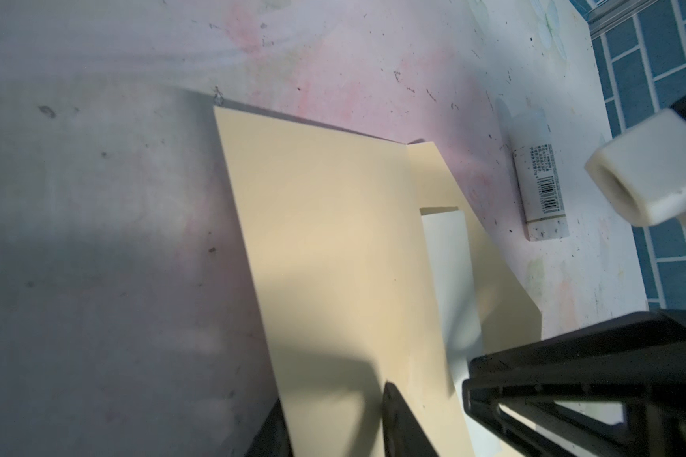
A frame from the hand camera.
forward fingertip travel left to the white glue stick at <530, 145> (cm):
15.5
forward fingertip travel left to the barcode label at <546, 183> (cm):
13.9
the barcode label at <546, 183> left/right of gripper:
right
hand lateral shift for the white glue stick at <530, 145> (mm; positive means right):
+155
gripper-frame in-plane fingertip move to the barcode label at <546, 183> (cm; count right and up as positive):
+16.4, +3.4
